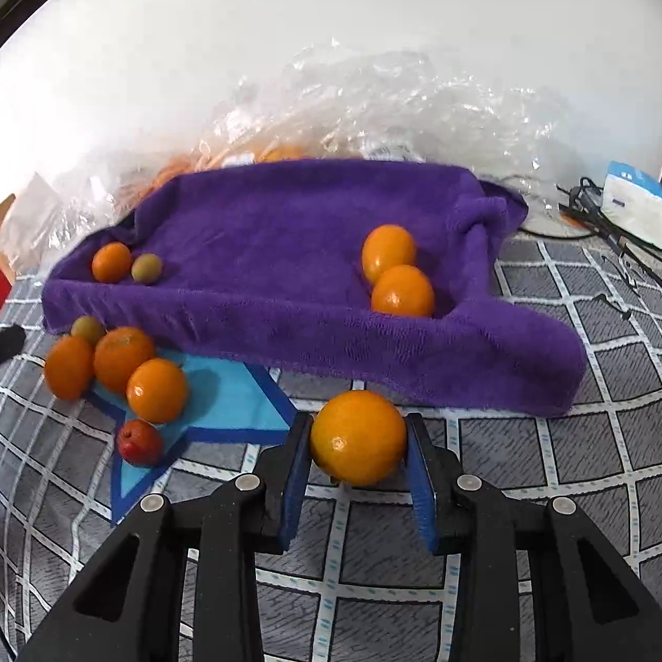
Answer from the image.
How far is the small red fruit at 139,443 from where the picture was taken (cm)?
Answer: 11.5 cm
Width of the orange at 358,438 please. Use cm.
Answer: 3.3 cm
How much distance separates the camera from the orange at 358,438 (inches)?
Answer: 3.9 in
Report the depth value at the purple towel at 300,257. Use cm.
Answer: 21.5 cm
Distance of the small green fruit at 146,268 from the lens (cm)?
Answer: 20.2 cm
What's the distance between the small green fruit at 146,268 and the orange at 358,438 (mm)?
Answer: 208 mm
